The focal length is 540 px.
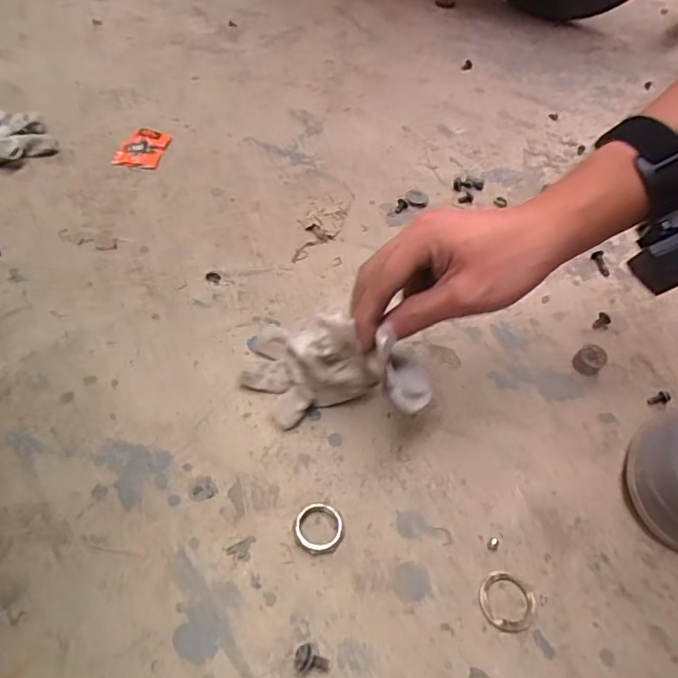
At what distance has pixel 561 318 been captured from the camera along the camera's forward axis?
0.491m

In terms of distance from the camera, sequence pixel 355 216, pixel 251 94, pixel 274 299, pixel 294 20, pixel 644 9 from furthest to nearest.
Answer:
pixel 644 9 > pixel 294 20 > pixel 251 94 > pixel 355 216 > pixel 274 299

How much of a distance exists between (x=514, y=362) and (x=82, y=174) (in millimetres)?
474

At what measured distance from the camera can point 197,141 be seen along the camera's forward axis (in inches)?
24.58

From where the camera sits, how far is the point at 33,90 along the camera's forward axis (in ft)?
2.213

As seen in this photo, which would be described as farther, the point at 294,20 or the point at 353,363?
the point at 294,20

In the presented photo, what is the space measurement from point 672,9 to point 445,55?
54.2 centimetres

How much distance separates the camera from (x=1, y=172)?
561mm

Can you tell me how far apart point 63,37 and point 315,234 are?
547mm

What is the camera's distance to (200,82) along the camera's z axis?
71.1 cm

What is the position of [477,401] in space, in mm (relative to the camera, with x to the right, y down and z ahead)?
(110, 49, 425)

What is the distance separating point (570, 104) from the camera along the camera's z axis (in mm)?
760

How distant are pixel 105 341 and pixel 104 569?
0.594 feet

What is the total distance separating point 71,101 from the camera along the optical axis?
2.205 ft

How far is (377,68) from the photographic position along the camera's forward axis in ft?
2.593

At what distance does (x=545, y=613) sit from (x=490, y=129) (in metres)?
0.583

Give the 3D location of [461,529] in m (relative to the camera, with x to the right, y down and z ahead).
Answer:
(0.081, 0.127, 0.359)

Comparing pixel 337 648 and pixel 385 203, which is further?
pixel 385 203

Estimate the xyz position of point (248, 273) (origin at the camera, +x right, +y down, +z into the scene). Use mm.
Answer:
(-83, -60, 495)

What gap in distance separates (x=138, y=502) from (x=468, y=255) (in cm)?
26.3

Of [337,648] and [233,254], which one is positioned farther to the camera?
[233,254]

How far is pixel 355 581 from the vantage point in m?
0.334

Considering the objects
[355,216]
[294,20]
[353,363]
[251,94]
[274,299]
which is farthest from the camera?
[294,20]
